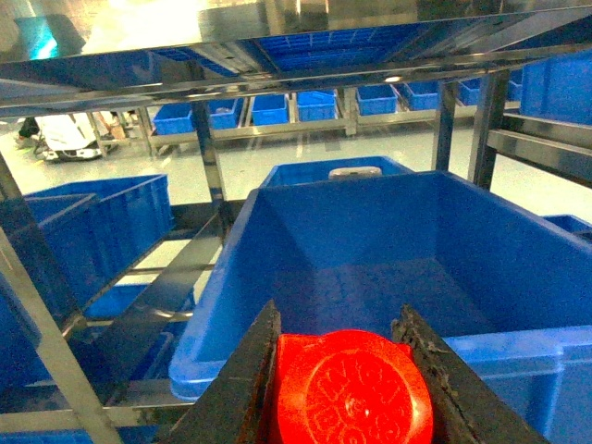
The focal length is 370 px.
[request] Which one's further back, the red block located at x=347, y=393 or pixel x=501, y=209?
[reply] pixel x=501, y=209
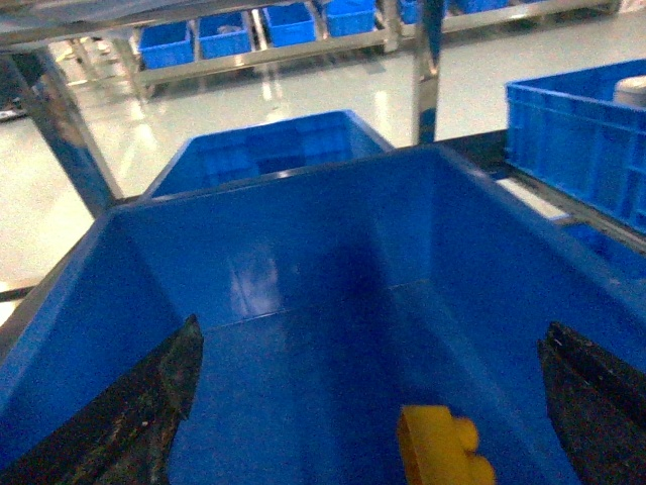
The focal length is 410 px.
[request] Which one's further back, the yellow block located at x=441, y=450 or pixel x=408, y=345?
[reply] pixel x=408, y=345
